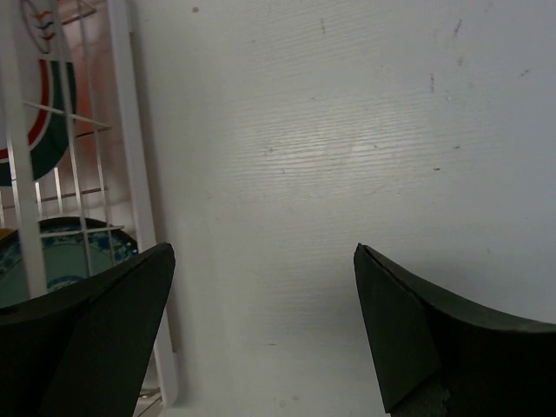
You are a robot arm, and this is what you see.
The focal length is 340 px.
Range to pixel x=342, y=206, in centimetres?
29.2
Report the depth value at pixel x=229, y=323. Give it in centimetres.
32.7
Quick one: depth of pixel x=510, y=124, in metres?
0.254
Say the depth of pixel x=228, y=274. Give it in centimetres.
32.5
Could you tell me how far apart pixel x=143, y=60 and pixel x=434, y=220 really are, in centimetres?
31.5
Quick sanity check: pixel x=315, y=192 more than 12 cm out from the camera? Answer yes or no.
Yes.
